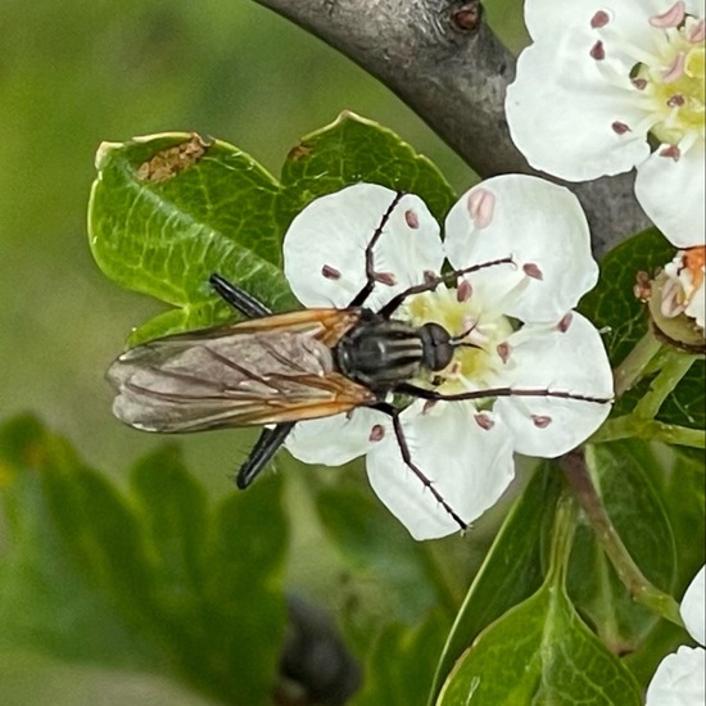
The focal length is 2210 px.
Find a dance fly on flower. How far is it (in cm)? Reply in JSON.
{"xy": [301, 370], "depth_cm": 8.7}
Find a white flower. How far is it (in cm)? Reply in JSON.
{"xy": [471, 313], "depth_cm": 8.6}
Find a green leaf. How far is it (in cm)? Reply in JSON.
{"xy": [227, 211], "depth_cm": 8.4}
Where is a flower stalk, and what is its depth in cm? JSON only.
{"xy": [614, 541], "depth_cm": 8.4}
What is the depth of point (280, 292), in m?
0.086
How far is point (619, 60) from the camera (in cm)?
8.3
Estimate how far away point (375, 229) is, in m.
0.083
